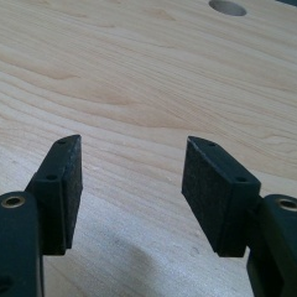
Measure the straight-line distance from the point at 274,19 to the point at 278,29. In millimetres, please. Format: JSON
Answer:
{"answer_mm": 29}
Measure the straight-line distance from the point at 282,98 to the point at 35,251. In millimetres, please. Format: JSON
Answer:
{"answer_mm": 240}
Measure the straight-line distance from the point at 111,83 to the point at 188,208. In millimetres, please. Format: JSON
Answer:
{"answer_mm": 112}
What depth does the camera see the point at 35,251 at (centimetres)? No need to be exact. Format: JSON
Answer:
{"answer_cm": 5}
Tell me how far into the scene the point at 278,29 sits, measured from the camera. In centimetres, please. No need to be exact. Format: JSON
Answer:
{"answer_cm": 34}
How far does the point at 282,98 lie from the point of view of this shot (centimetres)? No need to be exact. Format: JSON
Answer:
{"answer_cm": 24}
